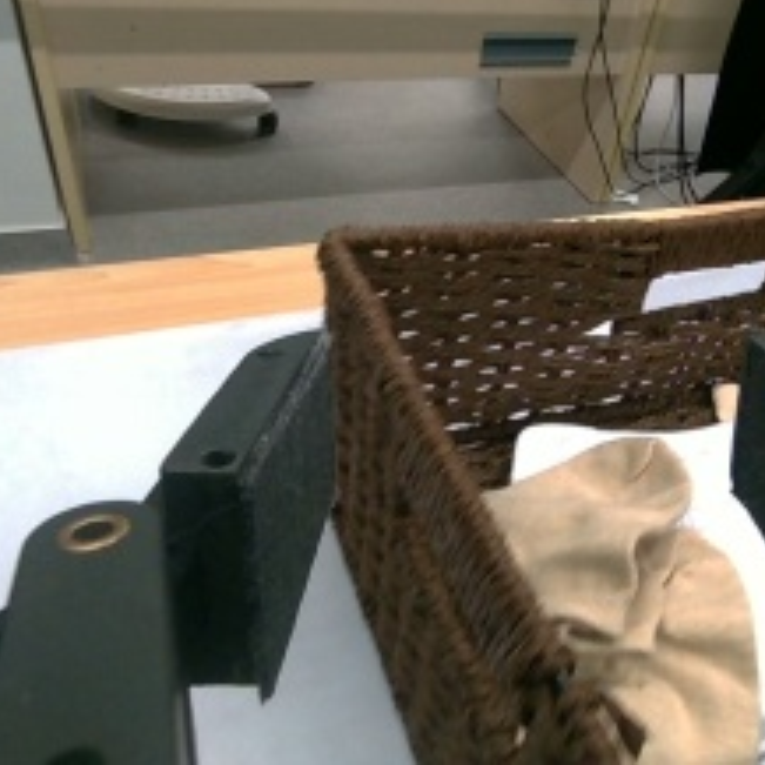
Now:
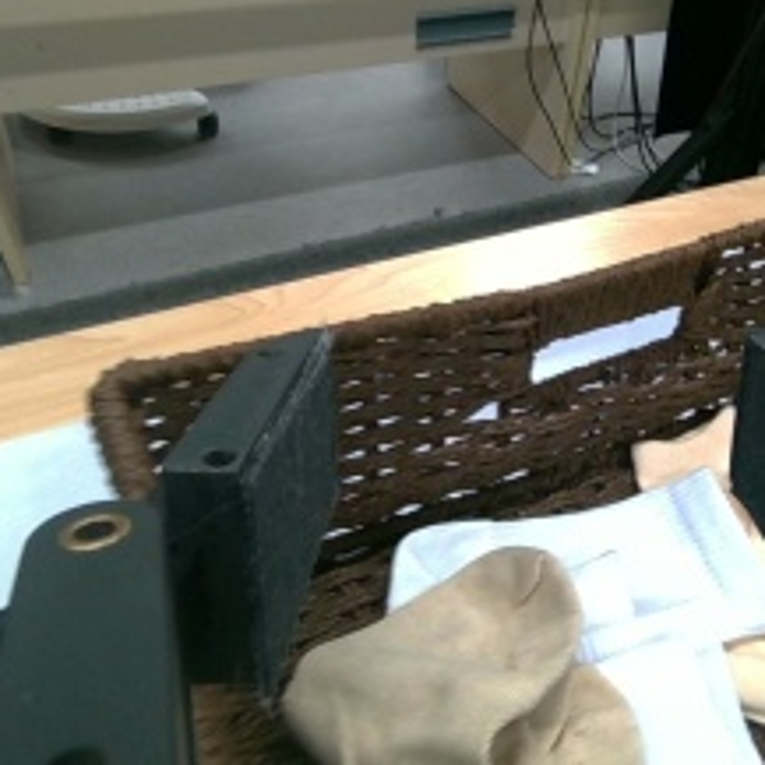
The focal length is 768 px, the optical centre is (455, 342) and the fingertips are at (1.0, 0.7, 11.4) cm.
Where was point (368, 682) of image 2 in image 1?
[514, 515]
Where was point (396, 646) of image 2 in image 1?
[530, 498]
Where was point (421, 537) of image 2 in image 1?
[537, 431]
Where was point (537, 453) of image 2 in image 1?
[637, 377]
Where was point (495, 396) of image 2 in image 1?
[612, 315]
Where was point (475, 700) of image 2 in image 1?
[615, 520]
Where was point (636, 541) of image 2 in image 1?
[721, 452]
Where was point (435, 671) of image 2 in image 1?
[573, 507]
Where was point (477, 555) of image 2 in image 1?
[590, 445]
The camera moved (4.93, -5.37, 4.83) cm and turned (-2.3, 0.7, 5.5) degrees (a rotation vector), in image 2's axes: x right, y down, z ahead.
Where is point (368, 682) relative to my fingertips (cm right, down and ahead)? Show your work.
In image 1: (514, 515)
Lens distortion: small
Corrected for the turn = (514, 515) rotated by (2.3, -0.7, -5.5) degrees = (519, 477)
Disparity in y = 477 - 682 = -205 px
Pixels from centre = 477 - 342 = 135 px
Depth = (focal length * move down - pixels from centre * move ahead) / disparity = (768 * (-5.37) - 135 * 4.83) / (-205) = (-4124.16 - 652.05) / (-205) = -4776.21 / (-205) = 23.3 cm
Right of the camera = (x - centre x) * depth / focal length = (368 - 455) * 23.3 / 768 = -2.6 cm
Down from the camera = (y - centre y) * depth / focal length = (682 - 342) * 23.3 / 768 = 10.3 cm
Offset = (right, down, depth) - fingertips = (-2.6, 10.3, 23.3) - (1.0, 0.7, 11.4) = (-3.6, 9.6, 11.9) cm
Would closing now pinch that exact spot? no
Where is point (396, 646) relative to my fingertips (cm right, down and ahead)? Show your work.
In image 1: (530, 498)
Lens distortion: small
Corrected for the turn = (530, 498) rotated by (2.3, -0.7, -5.5) degrees = (533, 459)
Disparity in y = 459 - 646 = -187 px
Pixels from centre = 459 - 342 = 117 px
Depth = (focal length * move down - pixels from centre * move ahead) / disparity = (768 * (-5.37) - 117 * 4.83) / (-187) = (-4124.16 - 565.11) / (-187) = -4689.27 / (-187) = 25.1 cm
Right of the camera = (x - centre x) * depth / focal length = (396 - 455) * 25.1 / 768 = -1.9 cm
Down from the camera = (y - centre y) * depth / focal length = (646 - 342) * 25.1 / 768 = 9.9 cm
Offset = (right, down, depth) - fingertips = (-1.9, 9.9, 25.1) - (1.0, 0.7, 11.4) = (-2.9, 9.2, 13.7) cm
Would closing now pinch that exact spot? no
